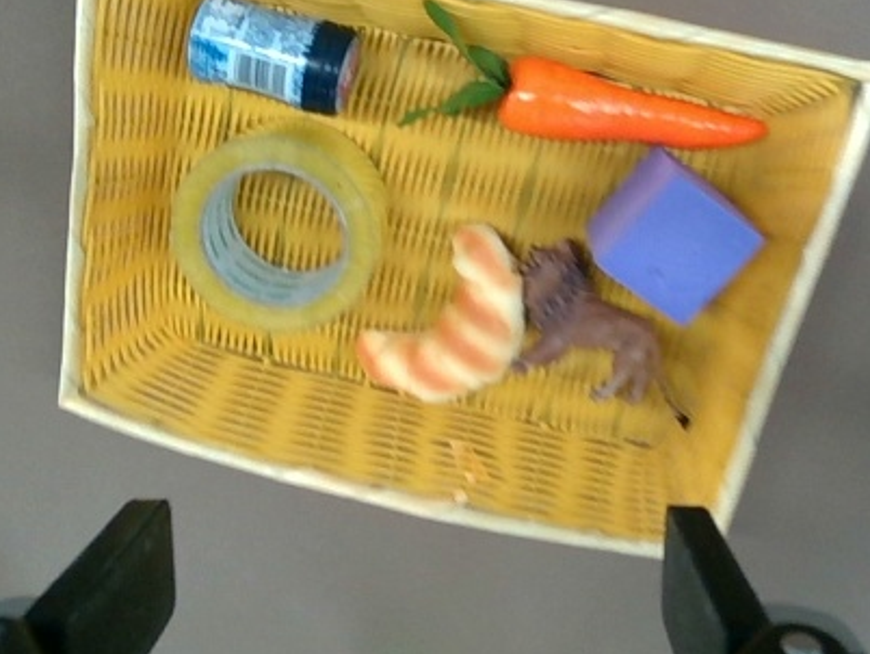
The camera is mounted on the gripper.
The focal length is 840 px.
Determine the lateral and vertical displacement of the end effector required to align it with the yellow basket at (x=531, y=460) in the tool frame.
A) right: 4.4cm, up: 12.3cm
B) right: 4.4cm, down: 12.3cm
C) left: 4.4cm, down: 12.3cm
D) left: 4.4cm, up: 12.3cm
B
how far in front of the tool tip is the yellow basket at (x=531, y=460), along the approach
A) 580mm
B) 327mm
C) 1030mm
B
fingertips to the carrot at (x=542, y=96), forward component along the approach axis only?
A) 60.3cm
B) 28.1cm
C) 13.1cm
B
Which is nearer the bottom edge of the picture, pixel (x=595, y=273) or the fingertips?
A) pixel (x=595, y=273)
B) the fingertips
B
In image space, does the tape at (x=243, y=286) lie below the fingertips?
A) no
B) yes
A
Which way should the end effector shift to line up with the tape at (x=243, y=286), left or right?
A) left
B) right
A
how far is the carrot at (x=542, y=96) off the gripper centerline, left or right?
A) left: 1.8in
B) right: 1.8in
B
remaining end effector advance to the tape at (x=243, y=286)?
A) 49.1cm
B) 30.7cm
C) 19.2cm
B
